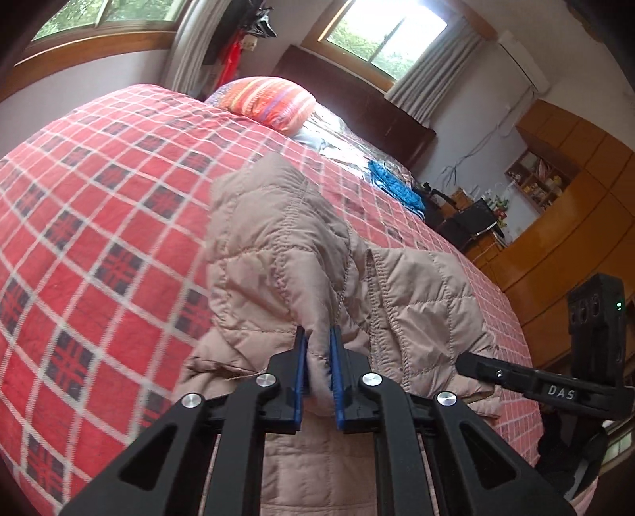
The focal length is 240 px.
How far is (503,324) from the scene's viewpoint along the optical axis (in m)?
0.582

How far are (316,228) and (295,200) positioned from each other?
0.086ft

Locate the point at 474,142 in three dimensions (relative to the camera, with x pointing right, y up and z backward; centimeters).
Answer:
(184.8, 150.1, -213.0)

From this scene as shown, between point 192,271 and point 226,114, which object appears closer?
point 192,271

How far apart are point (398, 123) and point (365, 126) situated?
36.0 centimetres

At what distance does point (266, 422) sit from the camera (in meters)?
0.063

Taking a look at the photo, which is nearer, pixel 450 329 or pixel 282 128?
pixel 450 329

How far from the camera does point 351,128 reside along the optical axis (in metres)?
2.215

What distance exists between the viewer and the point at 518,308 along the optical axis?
1.381m

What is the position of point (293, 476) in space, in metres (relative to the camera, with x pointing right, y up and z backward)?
(-0.018, -0.153, -0.134)

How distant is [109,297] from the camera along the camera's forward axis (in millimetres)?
154

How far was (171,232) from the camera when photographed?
226 mm

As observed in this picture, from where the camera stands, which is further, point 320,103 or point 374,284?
point 320,103

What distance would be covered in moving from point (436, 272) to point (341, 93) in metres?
2.542

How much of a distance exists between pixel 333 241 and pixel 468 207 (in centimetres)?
259.4

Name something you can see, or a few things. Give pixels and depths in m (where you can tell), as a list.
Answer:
- black tracker mast (595,325)
- striped orange pillow (274,99): 1.015 m
- jacket (286,258): 0.128 m
- red plaid blanket (99,190)

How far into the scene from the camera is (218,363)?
0.144m

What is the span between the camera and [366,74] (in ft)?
6.095
